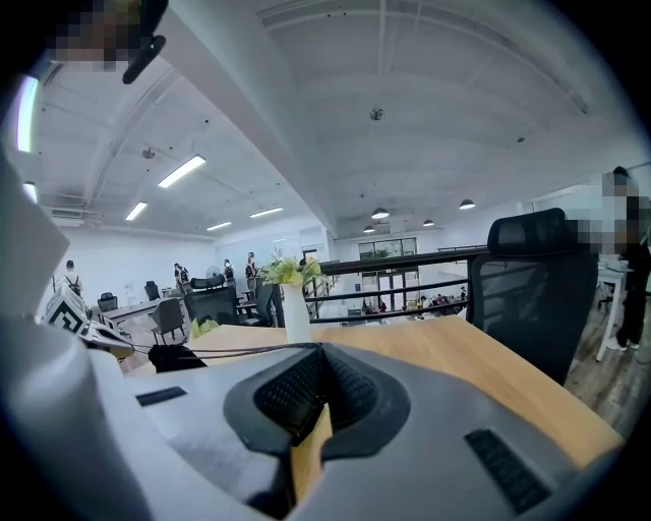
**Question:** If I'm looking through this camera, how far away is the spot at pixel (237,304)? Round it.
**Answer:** 1.4 meters

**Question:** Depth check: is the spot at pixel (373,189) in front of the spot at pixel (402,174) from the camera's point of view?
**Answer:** no

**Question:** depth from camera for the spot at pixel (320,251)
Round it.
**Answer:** 5.3 meters

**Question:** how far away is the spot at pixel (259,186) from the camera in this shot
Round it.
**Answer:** 4.0 meters

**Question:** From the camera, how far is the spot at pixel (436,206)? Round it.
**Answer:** 5.1 meters

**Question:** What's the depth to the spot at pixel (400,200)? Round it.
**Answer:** 5.1 meters

